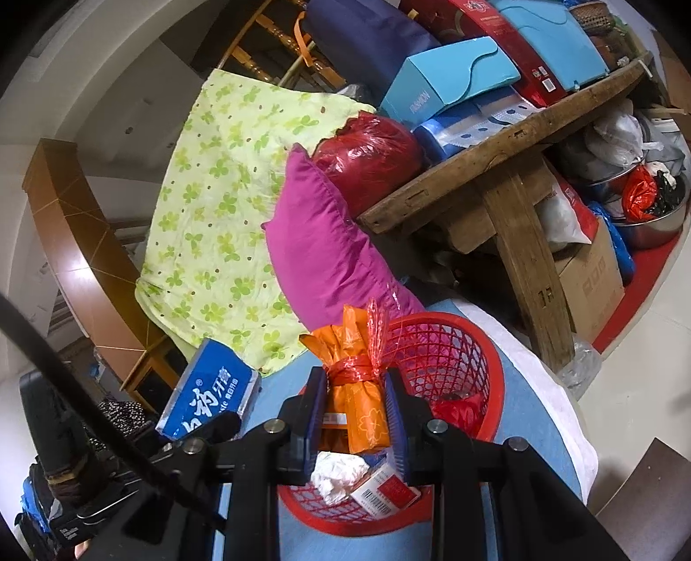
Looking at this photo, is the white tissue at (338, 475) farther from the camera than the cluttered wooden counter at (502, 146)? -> nope
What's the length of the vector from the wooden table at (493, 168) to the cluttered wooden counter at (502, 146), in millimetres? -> distance from the wooden table at (493, 168) to the cluttered wooden counter at (502, 146) is roughly 45 millimetres
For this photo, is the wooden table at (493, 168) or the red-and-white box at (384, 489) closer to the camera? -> Checking the wooden table at (493, 168) against the red-and-white box at (384, 489), the one with less depth is the red-and-white box.
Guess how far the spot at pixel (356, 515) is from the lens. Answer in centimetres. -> Looking through the camera, the spot at pixel (356, 515) is about 17.9 centimetres away.
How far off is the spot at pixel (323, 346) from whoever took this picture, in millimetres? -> Seen from the camera, the spot at pixel (323, 346) lies at a depth of 131 millimetres.
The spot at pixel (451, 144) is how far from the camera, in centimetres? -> Relative to the camera, the spot at pixel (451, 144) sits at a depth of 39.5 centimetres.
